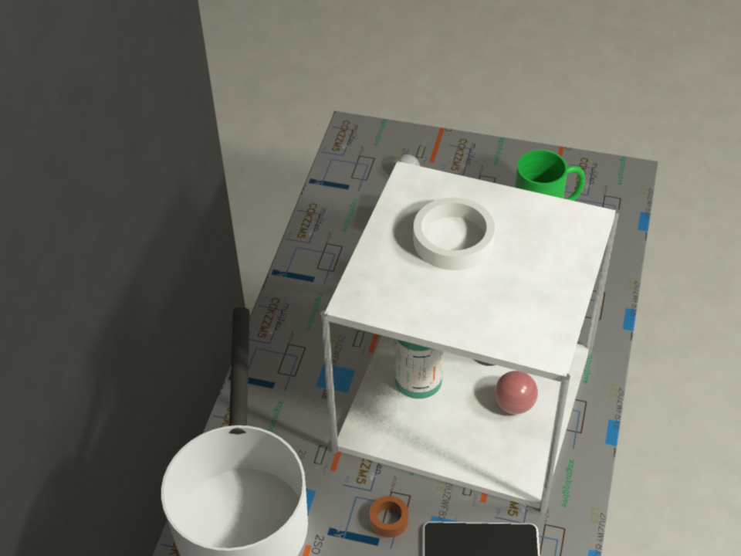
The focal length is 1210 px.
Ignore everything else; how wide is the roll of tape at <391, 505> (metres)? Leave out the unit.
0.05
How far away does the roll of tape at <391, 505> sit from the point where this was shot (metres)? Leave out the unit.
1.50
